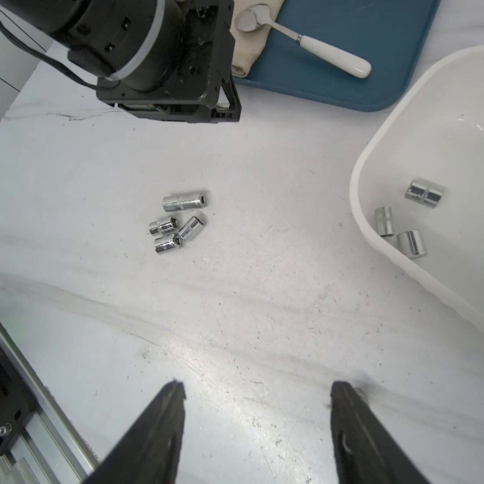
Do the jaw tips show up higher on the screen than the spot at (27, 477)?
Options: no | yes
yes
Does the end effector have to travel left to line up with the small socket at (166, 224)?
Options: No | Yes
Yes
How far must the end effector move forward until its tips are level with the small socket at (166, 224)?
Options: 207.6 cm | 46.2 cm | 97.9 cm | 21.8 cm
21.8 cm
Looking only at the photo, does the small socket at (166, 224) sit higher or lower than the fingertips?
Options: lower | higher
higher
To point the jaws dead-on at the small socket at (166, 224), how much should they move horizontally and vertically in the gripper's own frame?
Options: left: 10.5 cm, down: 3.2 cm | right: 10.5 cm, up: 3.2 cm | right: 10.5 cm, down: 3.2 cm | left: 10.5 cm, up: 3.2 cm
left: 10.5 cm, down: 3.2 cm
